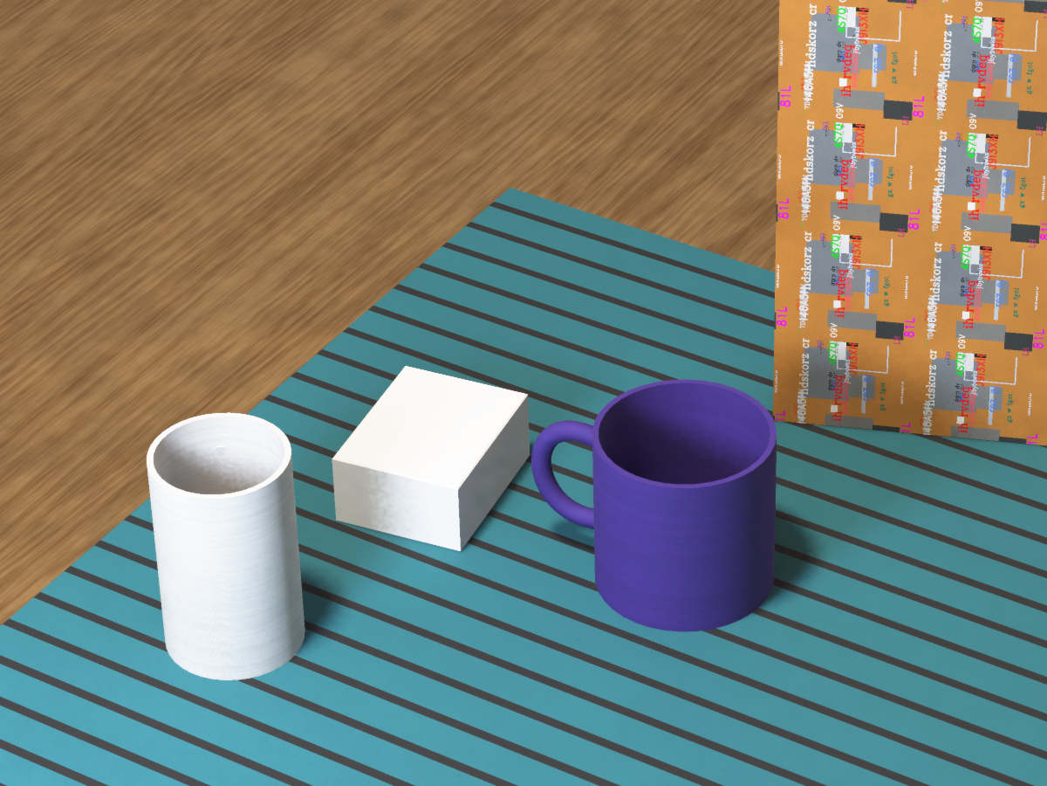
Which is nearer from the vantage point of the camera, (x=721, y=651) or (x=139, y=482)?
(x=721, y=651)

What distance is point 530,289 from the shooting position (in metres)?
2.07

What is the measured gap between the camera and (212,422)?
5.884ft

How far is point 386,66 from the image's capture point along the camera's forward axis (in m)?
4.01

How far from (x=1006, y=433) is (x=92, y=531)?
1563mm

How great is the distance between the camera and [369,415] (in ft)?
6.26

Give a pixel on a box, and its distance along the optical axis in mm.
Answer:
(431, 458), 1876 mm

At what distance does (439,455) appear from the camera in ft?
6.16

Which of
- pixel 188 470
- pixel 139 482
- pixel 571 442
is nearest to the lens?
pixel 188 470

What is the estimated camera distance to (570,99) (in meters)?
3.94

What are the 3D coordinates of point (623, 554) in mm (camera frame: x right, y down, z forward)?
(48, 77, 1811)

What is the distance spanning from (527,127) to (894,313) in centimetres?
201.6

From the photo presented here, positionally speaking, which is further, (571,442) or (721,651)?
(571,442)

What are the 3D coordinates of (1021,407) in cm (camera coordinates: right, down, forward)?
(25.3, 0.7, 192.6)

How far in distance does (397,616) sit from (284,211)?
197.4cm

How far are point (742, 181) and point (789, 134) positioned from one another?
195.2 cm

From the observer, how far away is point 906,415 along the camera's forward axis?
1.94 m

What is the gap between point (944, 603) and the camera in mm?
1836
